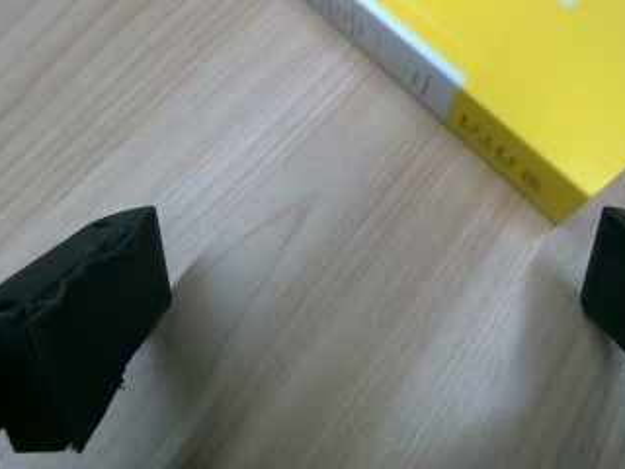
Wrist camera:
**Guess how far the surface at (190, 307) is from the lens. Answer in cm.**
9.8

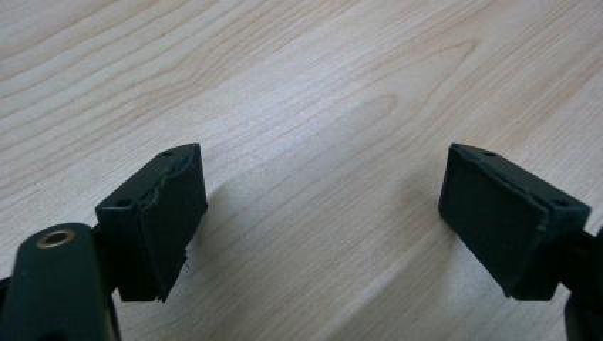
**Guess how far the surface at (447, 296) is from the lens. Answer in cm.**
9.3

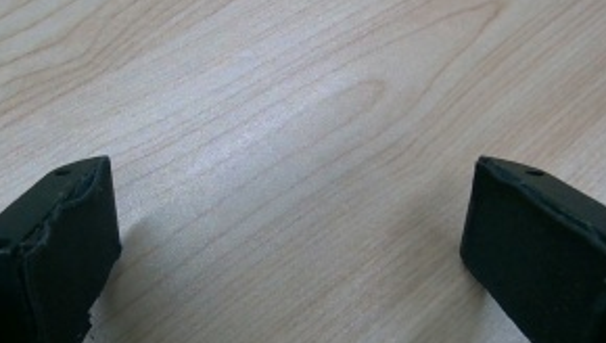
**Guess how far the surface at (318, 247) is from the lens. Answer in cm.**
10.4

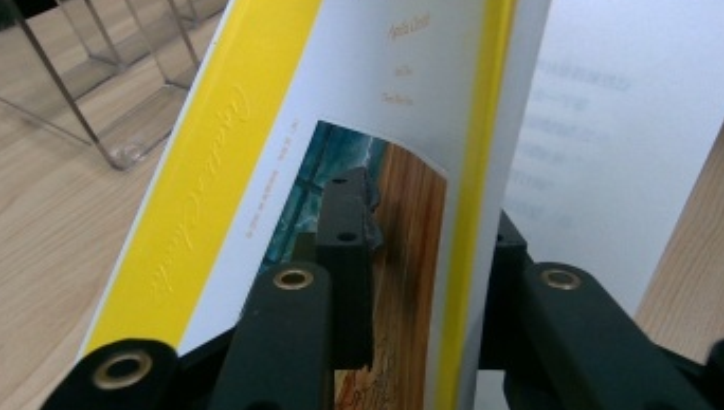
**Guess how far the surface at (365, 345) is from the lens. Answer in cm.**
8.6

